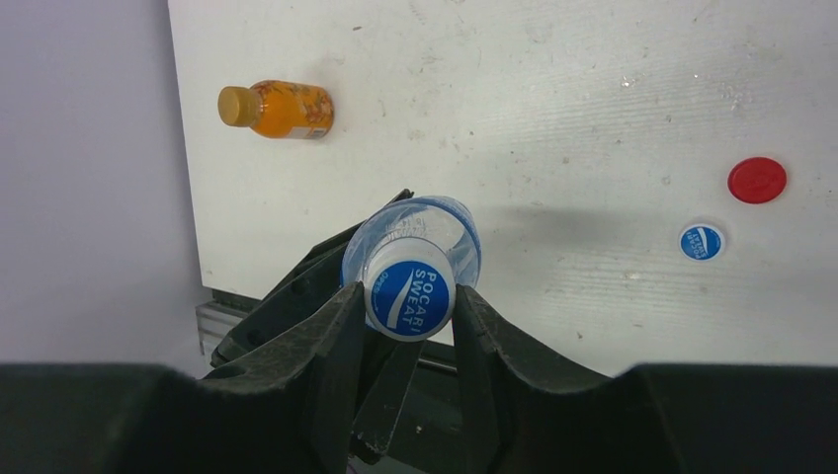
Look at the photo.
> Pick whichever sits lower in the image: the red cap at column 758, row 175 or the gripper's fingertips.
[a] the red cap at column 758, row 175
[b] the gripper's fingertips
[b]
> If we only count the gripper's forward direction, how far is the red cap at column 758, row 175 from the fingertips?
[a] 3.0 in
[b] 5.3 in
[b]
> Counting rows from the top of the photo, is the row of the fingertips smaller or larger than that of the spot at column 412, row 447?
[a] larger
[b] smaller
[b]
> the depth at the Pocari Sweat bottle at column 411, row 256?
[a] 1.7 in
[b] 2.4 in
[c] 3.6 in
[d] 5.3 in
[d]
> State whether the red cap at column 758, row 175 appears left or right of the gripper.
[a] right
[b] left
[a]
